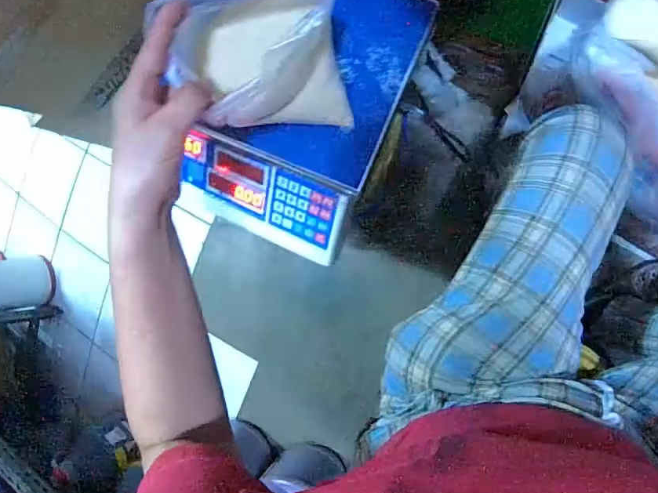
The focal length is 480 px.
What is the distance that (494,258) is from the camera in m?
0.417

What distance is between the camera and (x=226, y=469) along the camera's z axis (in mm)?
277

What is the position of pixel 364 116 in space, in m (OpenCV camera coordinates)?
(0.035, -0.130, 0.471)

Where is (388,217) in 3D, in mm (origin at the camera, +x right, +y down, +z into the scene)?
(104, -51, 841)

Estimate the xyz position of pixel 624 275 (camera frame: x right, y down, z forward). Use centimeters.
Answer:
(50.9, 6.2, 72.5)

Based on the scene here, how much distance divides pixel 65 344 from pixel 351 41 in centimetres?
99.8

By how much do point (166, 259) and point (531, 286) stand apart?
0.299m

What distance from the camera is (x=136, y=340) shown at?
327 millimetres

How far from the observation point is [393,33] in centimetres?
46.1

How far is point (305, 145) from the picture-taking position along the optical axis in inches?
18.96

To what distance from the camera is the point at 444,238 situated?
849 millimetres

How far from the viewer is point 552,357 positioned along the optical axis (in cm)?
41.9

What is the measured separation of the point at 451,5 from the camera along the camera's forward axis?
606 mm

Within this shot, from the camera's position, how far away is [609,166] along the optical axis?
0.373 meters
